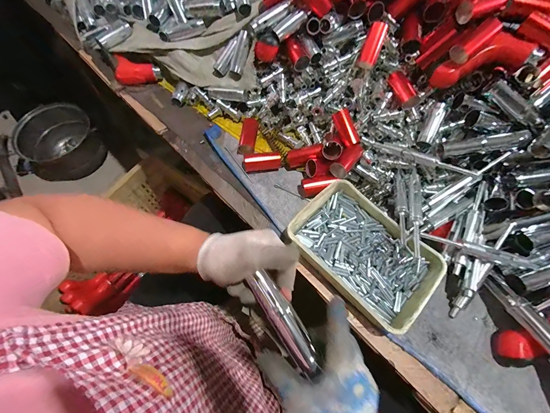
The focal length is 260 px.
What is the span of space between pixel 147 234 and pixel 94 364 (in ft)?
0.451

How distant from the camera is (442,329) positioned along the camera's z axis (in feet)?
1.222

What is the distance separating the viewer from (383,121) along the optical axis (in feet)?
1.473

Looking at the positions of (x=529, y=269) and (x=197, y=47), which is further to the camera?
(x=197, y=47)

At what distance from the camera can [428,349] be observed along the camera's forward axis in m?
0.360

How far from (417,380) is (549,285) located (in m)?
0.221

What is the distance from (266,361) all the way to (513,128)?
493 millimetres

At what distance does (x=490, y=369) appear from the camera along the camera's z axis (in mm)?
356

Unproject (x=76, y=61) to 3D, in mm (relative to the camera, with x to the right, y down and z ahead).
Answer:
(-897, -655, 1195)

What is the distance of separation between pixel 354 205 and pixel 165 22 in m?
0.487

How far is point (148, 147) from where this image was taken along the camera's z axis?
1.149 m

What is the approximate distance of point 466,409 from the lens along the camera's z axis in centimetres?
33.9

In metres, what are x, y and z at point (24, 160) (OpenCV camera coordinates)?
(-0.915, -0.167, 0.966)

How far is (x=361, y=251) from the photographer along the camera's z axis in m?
0.392

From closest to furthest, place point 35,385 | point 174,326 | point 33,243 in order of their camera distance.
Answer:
point 35,385, point 33,243, point 174,326

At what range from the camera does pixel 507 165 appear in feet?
1.334

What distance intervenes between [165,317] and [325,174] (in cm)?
31.0

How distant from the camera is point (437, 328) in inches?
14.65

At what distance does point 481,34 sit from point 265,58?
331 millimetres

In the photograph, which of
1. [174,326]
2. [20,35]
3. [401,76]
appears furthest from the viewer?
[20,35]

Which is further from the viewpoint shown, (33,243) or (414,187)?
(414,187)

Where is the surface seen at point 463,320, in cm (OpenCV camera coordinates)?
(26.9, 16.4, 37.8)

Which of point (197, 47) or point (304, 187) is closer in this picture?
point (304, 187)
